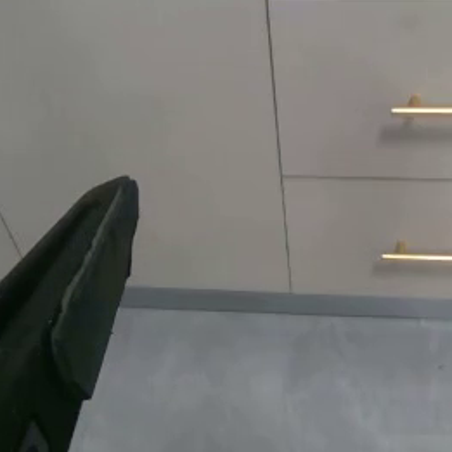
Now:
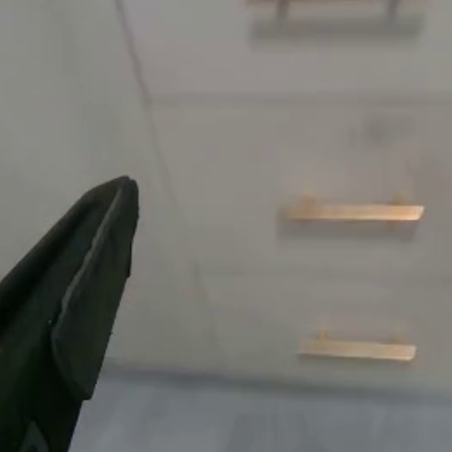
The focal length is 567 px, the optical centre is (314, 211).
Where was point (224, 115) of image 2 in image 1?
[349, 11]
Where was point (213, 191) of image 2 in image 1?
[322, 94]
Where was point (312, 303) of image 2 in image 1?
[397, 213]
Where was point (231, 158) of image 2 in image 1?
[347, 58]
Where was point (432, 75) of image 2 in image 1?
out of view
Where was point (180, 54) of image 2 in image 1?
out of view
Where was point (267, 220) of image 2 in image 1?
[370, 125]
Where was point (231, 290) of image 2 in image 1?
[318, 201]
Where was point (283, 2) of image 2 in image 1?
out of view
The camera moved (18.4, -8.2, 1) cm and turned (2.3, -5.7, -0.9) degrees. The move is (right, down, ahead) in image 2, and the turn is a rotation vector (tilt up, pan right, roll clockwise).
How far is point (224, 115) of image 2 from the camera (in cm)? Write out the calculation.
Same point in image 1: (349, 11)
Lens distortion: small
With the camera's turn undone = (349, 11) rotated by (-2.3, 5.7, 0.9) degrees = (408, 35)
Disparity in x = 408 - 224 = 184 px
Pixels from centre = 408 - 314 = 94 px
Depth = (focal length · move right - pixels from centre · move ahead) / disparity = (567 · 18.4 - 94 · 1) / 184 = (10432.8 - 94) / 184 = 10338.8 / 184 = 56.2 cm
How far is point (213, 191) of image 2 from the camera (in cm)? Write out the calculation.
Same point in image 1: (322, 94)
Lens distortion: small
With the camera's turn undone = (322, 94) rotated by (-2.3, 5.7, 0.9) degrees = (380, 117)
Disparity in x = 380 - 213 = 167 px
Pixels from centre = 380 - 314 = 66 px
Depth = (focal length · move right - pixels from centre · move ahead) / disparity = (567 · 18.4 - 66 · 1) / 167 = (10432.8 - 66) / 167 = 10366.8 / 167 = 62.1 cm
